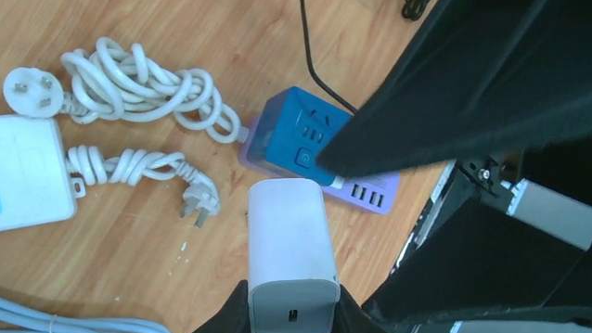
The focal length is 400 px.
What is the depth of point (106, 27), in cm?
31.9
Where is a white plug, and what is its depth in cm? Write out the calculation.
Position in the image: (32, 86)
Endpoints: (33, 68), (33, 117)
Apparent size = 117 − 68 = 49 px
Actual size ≈ 3.3 cm
Distance = focal length × actual size / apparent size = 400 × 3.3 / 49 = 26.9 cm
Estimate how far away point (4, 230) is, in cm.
28.1
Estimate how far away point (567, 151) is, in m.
0.15
